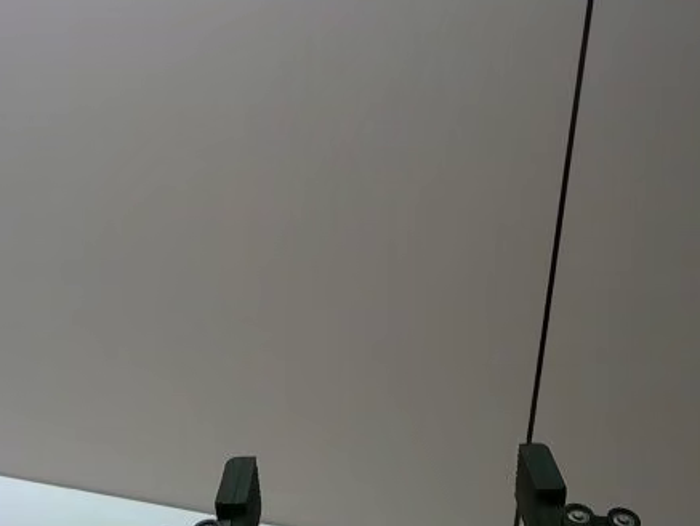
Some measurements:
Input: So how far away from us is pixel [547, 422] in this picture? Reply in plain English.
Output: Measured from the camera, pixel [547, 422] is 47.0 centimetres away.
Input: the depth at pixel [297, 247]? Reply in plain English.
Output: From the viewpoint of this photo, pixel [297, 247] is 48.7 centimetres away.
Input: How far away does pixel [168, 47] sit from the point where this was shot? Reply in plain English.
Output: The depth at pixel [168, 47] is 47.8 centimetres.
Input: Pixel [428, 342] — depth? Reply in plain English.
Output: As far as I can tell, pixel [428, 342] is 47.9 centimetres from the camera.
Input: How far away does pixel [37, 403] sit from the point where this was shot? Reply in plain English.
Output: The depth of pixel [37, 403] is 56.2 centimetres.
